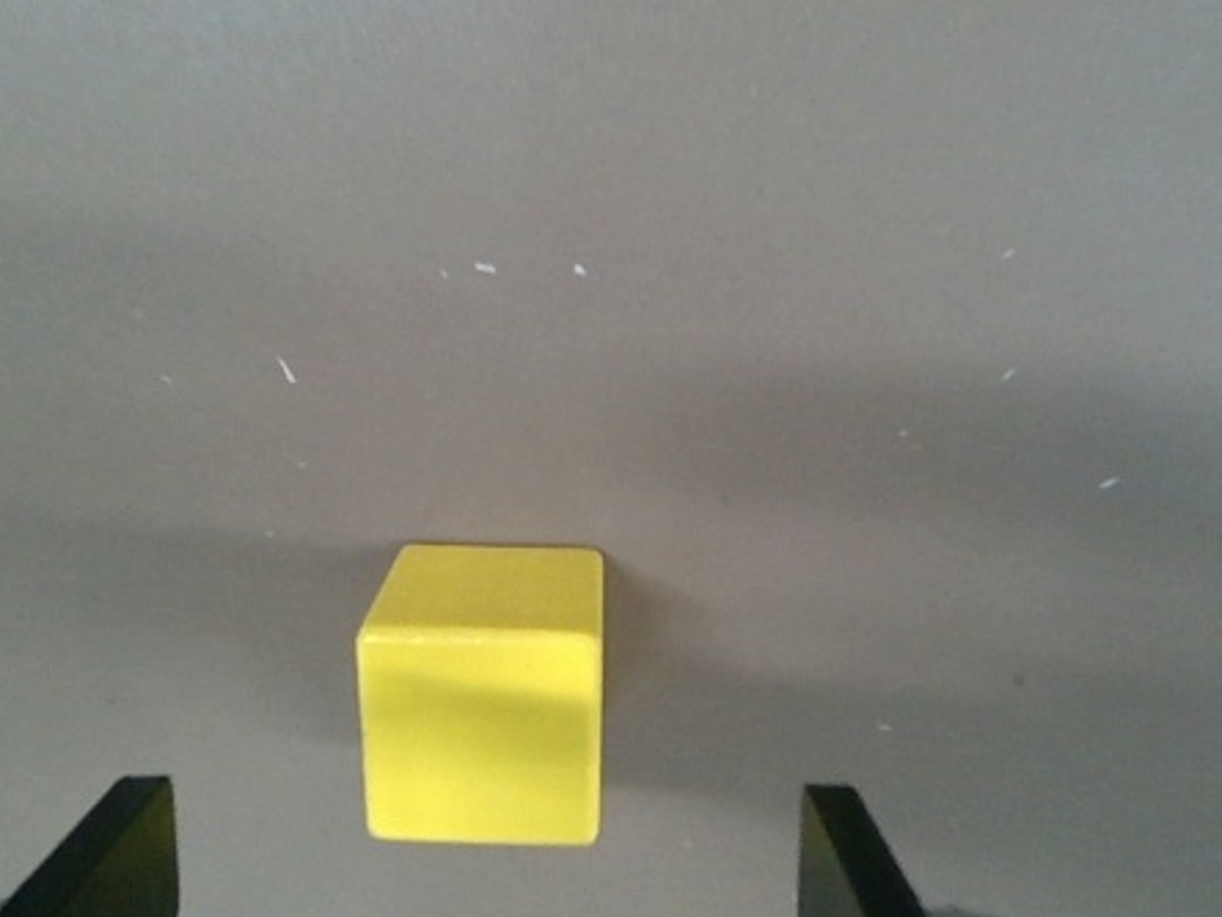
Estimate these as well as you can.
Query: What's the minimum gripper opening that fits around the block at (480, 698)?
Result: 5.1 centimeters
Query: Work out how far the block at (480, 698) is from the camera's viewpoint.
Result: It's 22.2 centimeters away.
